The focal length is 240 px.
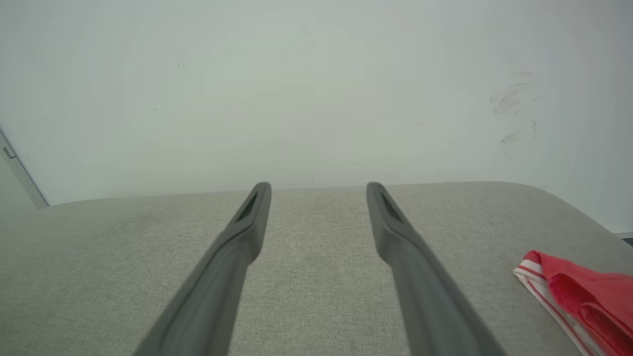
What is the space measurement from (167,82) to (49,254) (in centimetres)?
42.5

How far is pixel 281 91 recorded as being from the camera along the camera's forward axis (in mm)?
569

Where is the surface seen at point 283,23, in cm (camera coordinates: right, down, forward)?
(-7.1, -32.9, 50.8)

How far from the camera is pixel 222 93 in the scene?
58.2 centimetres

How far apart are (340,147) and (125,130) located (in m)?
0.588

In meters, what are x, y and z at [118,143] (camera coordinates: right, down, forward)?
(-0.558, -0.098, 0.668)

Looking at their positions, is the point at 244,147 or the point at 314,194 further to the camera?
the point at 244,147

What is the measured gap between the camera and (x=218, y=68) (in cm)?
55.9

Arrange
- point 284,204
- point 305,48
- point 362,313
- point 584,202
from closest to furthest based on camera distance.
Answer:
point 362,313 < point 284,204 < point 305,48 < point 584,202

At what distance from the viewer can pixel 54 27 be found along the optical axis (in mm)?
548

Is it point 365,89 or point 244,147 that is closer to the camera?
point 365,89

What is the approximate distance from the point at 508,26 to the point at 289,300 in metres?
0.643

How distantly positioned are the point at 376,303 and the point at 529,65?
602 mm

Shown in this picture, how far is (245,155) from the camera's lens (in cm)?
64.6

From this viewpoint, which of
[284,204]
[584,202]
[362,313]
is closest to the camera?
[362,313]

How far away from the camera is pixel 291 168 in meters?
0.651

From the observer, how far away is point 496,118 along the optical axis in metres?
0.551

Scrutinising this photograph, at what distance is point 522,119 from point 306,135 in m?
0.506

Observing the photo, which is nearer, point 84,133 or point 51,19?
point 51,19

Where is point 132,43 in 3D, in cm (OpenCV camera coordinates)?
(-43.3, -31.8, 55.1)

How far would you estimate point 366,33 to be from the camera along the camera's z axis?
503 mm

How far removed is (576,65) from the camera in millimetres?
488

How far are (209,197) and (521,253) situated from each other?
50.0 centimetres
